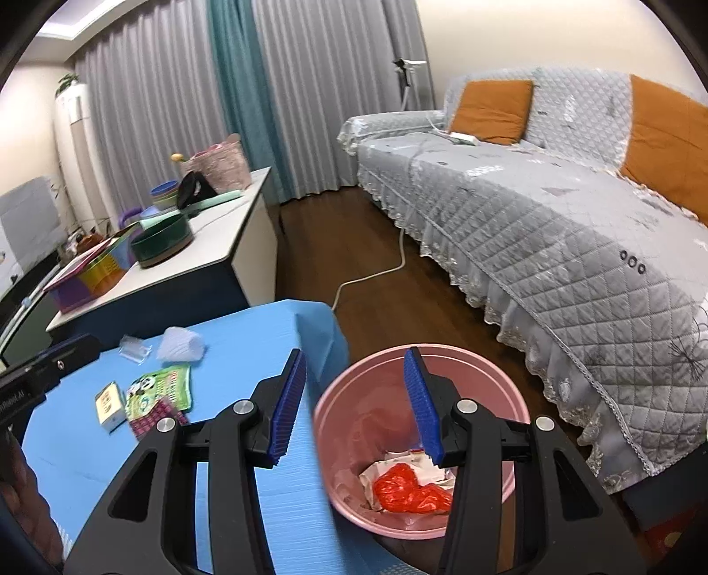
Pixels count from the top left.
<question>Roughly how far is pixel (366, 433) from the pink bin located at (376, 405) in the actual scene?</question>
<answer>57 mm</answer>
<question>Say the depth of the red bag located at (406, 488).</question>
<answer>328 mm</answer>
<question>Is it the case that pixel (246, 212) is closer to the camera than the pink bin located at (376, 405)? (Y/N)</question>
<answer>N</answer>
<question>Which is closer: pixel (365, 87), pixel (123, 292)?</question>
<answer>pixel (123, 292)</answer>
